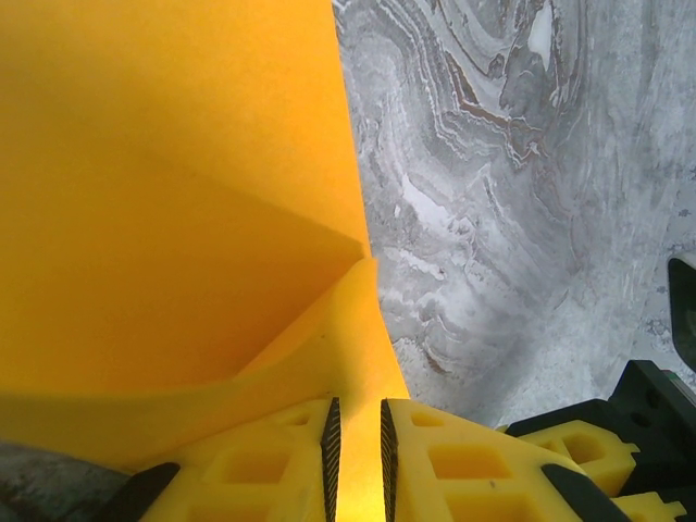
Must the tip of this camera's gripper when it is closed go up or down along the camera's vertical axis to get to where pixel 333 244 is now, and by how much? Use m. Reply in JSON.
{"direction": "up", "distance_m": 0.038}

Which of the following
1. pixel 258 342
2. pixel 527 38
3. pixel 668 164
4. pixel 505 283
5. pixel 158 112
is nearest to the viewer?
pixel 158 112

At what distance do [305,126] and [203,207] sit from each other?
0.90 inches

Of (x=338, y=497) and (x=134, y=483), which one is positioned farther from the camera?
(x=338, y=497)

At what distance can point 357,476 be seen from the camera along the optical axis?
109mm

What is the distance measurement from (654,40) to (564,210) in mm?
154

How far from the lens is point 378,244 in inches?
3.86

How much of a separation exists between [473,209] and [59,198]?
108 millimetres

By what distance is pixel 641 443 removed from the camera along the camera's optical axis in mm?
136

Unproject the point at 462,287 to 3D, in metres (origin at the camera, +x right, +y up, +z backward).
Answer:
(0.035, -0.008, -0.137)

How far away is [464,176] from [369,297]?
0.163 ft

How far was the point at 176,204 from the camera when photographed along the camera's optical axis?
0.059 m

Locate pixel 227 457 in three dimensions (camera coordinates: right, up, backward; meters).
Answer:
(-0.020, -0.031, -0.066)

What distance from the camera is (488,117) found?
124 millimetres

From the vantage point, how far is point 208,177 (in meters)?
0.062

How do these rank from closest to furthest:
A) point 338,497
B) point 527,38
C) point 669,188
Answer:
point 338,497 < point 527,38 < point 669,188

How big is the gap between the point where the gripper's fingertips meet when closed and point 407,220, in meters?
0.048

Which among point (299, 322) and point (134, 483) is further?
point (299, 322)

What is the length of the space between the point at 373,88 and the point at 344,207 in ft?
0.080

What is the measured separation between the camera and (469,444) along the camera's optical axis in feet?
0.228

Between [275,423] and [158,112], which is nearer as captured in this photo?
[158,112]

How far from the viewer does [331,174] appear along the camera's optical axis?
8.0cm

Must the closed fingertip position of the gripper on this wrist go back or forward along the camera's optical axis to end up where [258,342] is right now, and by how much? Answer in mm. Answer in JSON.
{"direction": "back", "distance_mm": 17}

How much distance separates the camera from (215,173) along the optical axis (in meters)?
0.062

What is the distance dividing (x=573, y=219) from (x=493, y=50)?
131mm

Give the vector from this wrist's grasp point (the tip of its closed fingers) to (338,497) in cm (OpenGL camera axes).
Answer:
(-0.5, -2.4, -1.3)

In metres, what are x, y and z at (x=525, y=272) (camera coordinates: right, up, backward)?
(0.073, -0.005, -0.181)
